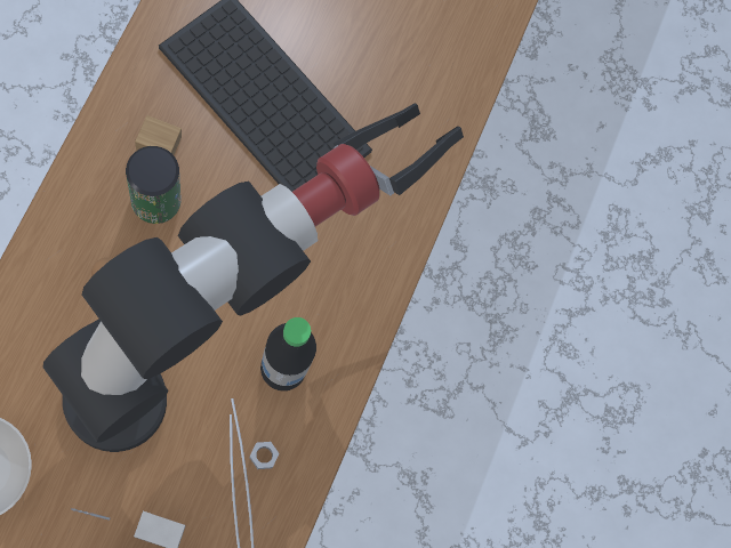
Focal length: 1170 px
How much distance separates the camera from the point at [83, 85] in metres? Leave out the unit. 2.44
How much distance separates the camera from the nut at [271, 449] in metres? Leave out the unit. 1.47
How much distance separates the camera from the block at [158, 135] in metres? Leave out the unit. 1.54
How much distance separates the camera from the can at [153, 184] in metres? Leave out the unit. 1.43
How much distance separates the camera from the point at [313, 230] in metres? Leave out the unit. 1.24
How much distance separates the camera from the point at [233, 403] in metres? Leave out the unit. 1.49
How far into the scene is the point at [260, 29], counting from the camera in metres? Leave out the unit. 1.62
